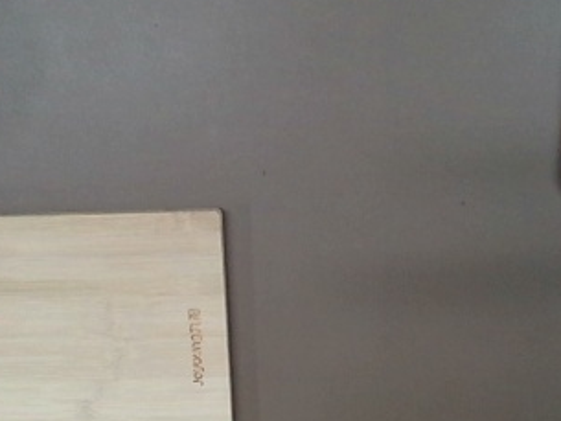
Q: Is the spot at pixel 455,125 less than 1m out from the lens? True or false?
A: True.
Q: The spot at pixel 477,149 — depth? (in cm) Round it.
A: It's about 59cm away.
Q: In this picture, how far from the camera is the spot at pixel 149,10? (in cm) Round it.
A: Somewhere near 58cm.
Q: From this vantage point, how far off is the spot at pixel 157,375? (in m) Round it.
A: It's 0.62m away.
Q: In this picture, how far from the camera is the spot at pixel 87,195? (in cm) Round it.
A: Roughly 60cm from the viewpoint.
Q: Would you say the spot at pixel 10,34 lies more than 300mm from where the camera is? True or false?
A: True.
